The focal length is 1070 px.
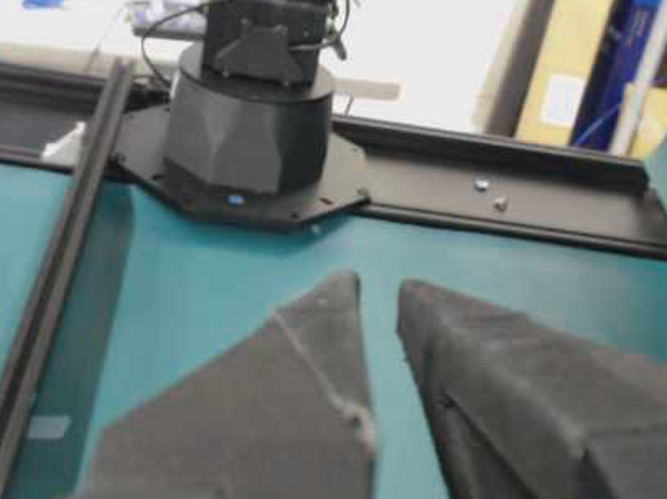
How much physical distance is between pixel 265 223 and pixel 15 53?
0.587 metres

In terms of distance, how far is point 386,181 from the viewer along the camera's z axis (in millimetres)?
924

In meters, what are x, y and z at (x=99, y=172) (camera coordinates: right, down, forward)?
(-0.174, -0.058, 0.790)

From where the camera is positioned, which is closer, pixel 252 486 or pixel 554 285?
pixel 252 486

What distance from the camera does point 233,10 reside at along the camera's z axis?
786 mm

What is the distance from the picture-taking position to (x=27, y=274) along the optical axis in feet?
2.269

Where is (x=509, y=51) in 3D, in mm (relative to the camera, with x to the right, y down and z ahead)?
(402, -452, 2485)

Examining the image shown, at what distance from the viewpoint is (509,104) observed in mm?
2513

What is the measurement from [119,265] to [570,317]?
12.89 inches

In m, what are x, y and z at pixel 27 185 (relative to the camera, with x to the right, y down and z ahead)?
(-0.231, -0.049, 0.798)

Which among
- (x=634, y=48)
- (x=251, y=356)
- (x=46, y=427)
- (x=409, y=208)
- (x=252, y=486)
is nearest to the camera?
(x=252, y=486)

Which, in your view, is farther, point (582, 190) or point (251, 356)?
point (582, 190)

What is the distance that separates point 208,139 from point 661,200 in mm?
415

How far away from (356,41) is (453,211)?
2.470 ft

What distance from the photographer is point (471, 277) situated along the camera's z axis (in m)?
0.811

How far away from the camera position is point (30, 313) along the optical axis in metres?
0.604

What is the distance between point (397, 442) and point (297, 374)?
0.529 meters

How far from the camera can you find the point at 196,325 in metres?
0.682

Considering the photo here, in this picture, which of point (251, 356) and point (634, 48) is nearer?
point (251, 356)

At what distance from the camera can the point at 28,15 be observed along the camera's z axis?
1.315 m

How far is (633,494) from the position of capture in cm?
8.0

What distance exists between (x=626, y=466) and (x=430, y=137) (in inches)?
36.20

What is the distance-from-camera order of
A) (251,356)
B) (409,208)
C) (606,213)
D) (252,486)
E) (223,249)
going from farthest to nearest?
(606,213) → (409,208) → (223,249) → (251,356) → (252,486)
